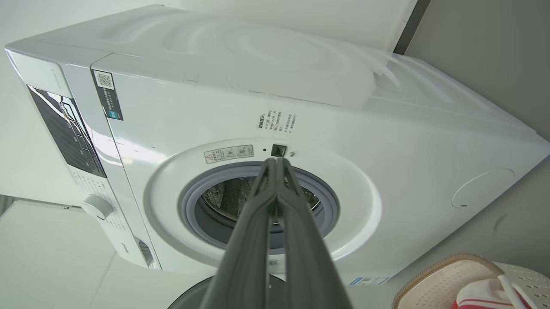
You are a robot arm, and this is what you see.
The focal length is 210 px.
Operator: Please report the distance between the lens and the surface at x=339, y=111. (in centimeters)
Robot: 27.8
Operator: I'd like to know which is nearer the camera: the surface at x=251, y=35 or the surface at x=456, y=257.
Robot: surface at x=456, y=257
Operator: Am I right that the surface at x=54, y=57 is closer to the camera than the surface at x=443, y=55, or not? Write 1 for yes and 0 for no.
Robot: 1
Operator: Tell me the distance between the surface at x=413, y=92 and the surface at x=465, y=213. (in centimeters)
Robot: 28.6
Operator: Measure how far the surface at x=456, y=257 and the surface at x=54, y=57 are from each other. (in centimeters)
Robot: 66.5
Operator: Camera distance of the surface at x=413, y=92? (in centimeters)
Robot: 39.1
